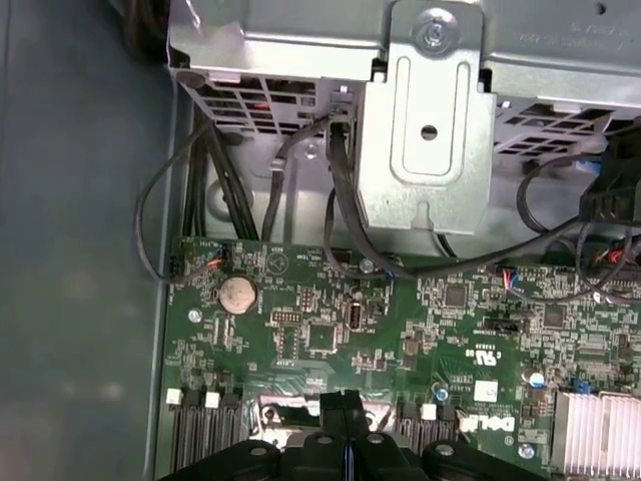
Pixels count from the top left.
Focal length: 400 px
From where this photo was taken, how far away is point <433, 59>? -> Roughly 143 mm from the viewpoint.
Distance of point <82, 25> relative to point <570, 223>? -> That's roughly 233 mm.
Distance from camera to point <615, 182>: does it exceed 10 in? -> No.
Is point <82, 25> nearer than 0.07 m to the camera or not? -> No.
